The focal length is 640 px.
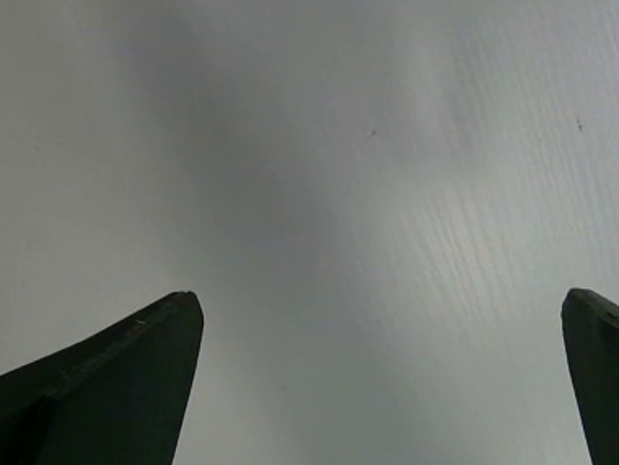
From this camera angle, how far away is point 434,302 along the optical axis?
11.21 inches

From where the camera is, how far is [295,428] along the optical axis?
0.312 metres

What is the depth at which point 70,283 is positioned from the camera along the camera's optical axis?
29.7cm

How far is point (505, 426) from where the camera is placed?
0.302 meters

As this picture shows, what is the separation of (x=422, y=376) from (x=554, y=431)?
0.073 metres

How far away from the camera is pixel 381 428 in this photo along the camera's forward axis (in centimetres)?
30.8

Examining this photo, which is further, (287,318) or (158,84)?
(287,318)

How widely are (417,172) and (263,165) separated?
65mm

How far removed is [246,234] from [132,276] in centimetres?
5.6

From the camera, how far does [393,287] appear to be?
0.933ft

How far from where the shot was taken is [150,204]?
0.282m

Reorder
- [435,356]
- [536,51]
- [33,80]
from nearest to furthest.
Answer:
[536,51] < [33,80] < [435,356]

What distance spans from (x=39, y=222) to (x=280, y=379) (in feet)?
0.420

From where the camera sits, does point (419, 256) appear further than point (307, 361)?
No

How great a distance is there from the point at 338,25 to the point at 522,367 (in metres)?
0.175

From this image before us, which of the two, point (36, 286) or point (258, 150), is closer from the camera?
point (258, 150)

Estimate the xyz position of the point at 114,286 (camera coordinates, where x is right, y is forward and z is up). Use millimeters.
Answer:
(-87, 296, -24)

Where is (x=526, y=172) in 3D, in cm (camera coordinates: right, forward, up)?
(9.2, 26.3, 2.6)

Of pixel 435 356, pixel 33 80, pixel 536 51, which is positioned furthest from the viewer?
pixel 435 356

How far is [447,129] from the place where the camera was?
0.854 ft

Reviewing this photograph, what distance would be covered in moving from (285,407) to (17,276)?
0.136 meters

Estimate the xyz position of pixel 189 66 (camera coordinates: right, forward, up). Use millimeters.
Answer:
(-48, 262, 67)

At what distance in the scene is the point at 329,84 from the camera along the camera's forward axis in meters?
0.259
